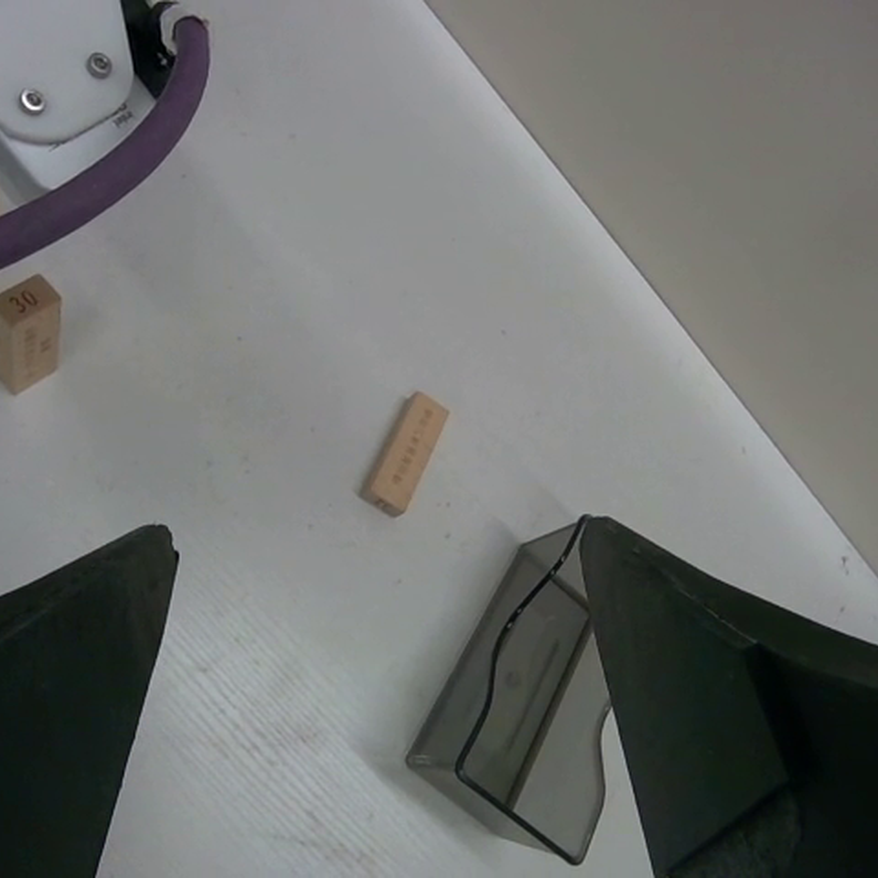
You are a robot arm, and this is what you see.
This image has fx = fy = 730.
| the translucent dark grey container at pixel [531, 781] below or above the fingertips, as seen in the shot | below |
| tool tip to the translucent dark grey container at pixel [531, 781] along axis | 3 cm |
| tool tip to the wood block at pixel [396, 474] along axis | 17 cm |
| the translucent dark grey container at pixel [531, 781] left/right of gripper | right |
